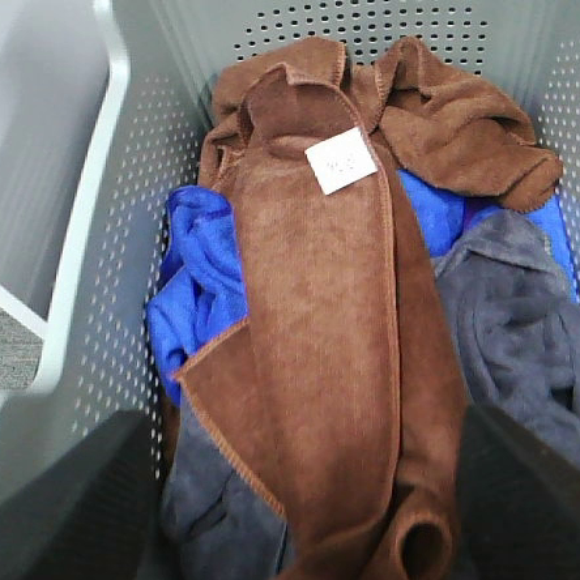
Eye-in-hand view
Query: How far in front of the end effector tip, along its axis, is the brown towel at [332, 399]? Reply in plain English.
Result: 6.5 inches along the approach axis.
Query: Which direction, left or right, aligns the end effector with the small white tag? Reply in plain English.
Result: Looks like right.
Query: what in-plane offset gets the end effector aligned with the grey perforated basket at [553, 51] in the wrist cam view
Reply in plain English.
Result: Needs 6.1 inches to the right and 2.6 inches up to point at the grey perforated basket.
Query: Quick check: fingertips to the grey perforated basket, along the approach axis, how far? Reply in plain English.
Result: Estimated 12.2 inches.
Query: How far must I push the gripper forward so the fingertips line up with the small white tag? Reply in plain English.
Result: Approximately 9.6 inches.
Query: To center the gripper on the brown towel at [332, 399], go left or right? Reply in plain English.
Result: My answer: right.
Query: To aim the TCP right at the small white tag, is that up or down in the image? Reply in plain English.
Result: The answer is up.
